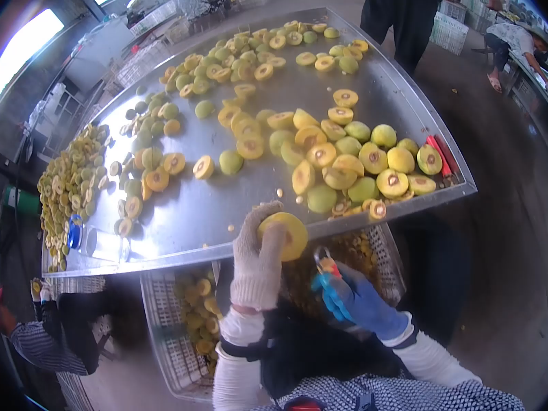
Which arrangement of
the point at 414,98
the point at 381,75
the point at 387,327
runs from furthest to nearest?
the point at 381,75
the point at 414,98
the point at 387,327

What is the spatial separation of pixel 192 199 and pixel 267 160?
0.694 ft

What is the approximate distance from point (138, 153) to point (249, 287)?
0.584 m

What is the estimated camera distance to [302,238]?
0.294 metres

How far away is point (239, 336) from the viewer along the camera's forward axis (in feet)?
0.862

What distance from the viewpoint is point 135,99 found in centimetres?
89.7

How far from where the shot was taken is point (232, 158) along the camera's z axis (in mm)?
482

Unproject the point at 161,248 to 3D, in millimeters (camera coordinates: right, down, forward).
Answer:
(-300, 111, 492)

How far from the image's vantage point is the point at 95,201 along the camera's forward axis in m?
0.692

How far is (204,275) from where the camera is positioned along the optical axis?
0.779m

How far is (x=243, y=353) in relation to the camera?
0.263 meters

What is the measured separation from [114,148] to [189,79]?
759mm

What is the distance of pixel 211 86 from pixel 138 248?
1.944 feet

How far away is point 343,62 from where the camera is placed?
1.650ft

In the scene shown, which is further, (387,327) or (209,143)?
(209,143)

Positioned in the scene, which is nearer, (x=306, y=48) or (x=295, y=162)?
(x=295, y=162)

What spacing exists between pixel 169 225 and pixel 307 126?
16.34 inches

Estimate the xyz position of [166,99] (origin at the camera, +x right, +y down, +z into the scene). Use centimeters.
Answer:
(-46.8, -45.6, 73.5)

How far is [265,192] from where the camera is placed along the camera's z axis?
459 millimetres

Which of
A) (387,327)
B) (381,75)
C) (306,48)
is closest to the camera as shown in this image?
(387,327)

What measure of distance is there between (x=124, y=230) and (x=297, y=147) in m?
0.552

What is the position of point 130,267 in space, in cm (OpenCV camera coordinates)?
(-38.6, 16.0, 44.9)

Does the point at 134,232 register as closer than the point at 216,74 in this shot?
Yes
